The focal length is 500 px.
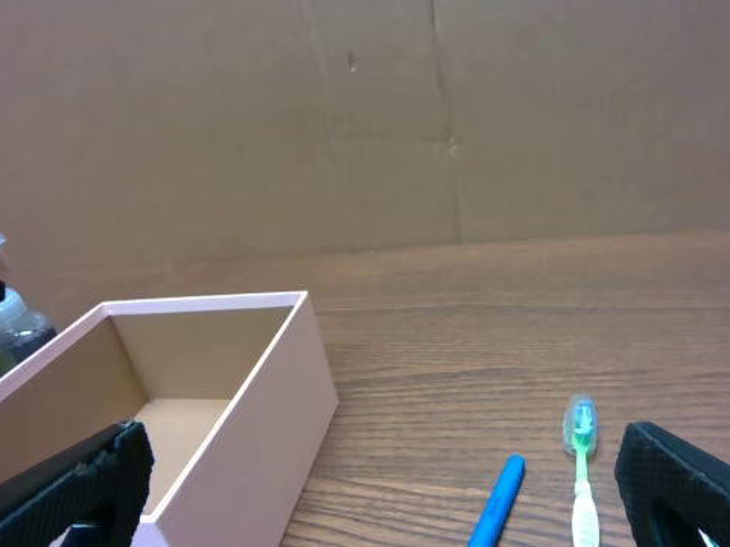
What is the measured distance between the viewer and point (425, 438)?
34.7 centimetres

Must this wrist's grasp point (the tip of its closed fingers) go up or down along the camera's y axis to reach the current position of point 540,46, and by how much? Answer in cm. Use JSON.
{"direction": "up", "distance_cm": 27.1}

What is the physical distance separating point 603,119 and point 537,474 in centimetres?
39.2

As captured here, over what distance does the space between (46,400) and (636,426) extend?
38.5cm

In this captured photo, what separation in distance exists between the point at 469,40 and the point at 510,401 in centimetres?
37.9

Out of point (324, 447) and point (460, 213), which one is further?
point (460, 213)

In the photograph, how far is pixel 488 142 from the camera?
1.845ft

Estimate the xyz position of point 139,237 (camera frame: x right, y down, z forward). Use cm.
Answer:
(-34.9, -5.5, 76.9)

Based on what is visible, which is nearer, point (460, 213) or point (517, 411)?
point (517, 411)

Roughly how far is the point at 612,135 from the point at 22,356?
59.8cm

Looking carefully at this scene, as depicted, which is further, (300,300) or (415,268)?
(415,268)

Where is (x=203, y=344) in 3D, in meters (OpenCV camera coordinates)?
(-0.131, 0.057, 0.404)

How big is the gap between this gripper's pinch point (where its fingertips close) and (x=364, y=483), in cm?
24.9

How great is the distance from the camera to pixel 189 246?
75.0 cm

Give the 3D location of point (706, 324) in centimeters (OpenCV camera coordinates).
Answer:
(28.0, 4.2, 39.4)

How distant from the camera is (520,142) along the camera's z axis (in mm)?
553

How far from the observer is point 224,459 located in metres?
0.24

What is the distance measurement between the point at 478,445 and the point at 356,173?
390 millimetres

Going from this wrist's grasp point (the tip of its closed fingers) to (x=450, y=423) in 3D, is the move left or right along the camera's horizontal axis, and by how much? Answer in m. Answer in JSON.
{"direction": "right", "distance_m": 0.060}

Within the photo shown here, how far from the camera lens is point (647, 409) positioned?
1.080 feet

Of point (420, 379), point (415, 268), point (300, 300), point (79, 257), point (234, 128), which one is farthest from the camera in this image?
point (79, 257)

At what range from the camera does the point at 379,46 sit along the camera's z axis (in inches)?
21.52

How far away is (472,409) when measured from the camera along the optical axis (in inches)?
14.26

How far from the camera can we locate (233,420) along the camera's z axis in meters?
0.25

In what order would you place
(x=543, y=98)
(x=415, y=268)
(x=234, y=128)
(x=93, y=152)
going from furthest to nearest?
(x=93, y=152)
(x=234, y=128)
(x=415, y=268)
(x=543, y=98)

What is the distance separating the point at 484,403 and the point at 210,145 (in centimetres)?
49.5

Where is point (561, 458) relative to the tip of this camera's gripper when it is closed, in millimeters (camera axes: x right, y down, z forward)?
(122, 82, 213)
